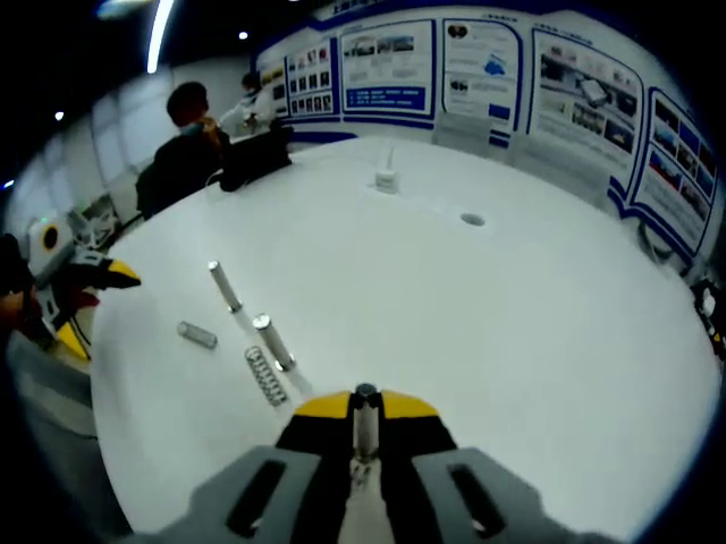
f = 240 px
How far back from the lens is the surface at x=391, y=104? 74.0in
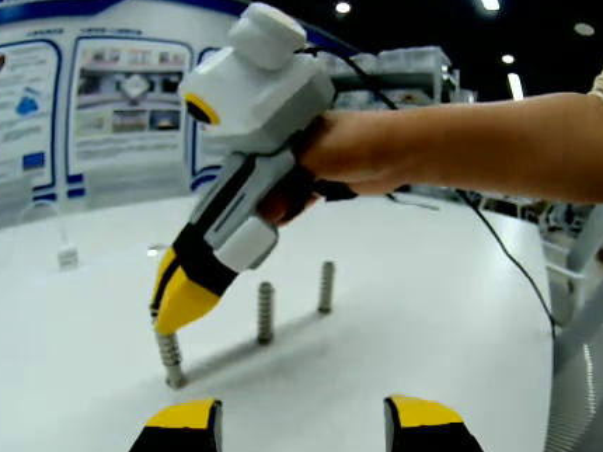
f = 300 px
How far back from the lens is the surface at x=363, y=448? 5.7in
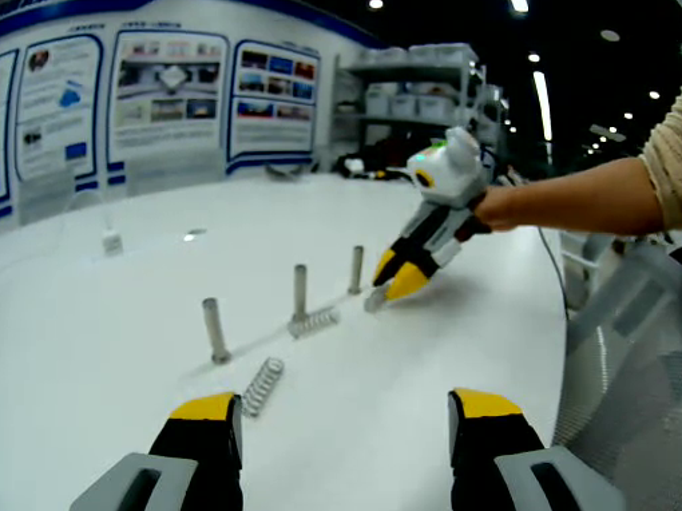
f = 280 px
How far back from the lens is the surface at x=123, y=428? 4.9in
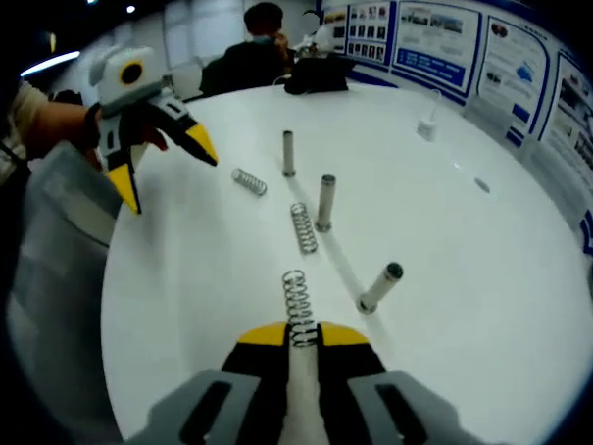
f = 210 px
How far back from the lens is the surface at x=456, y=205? 8.8in
